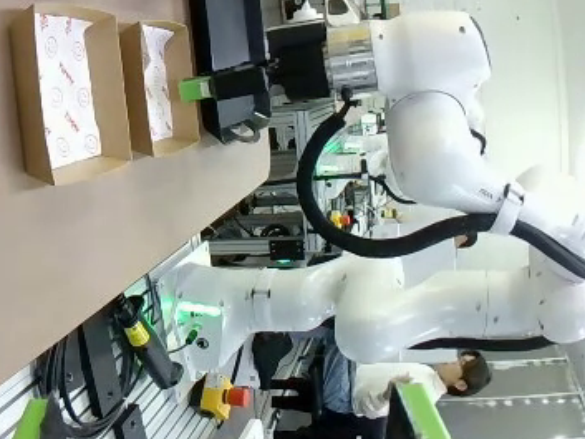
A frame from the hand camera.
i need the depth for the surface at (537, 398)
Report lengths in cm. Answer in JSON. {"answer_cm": 461.2}
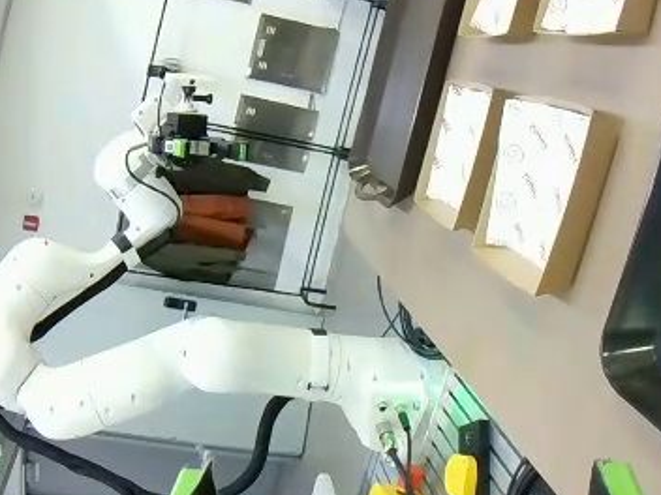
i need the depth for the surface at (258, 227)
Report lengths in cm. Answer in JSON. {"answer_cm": 451.3}
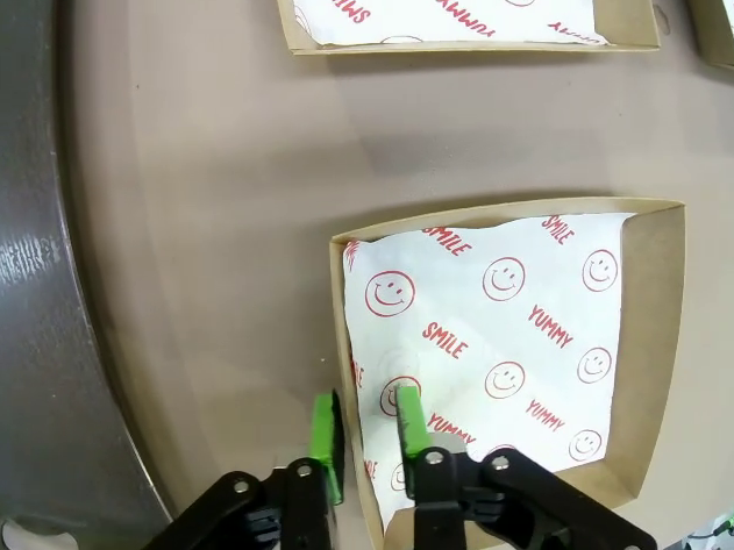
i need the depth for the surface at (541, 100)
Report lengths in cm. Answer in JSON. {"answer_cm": 14.3}
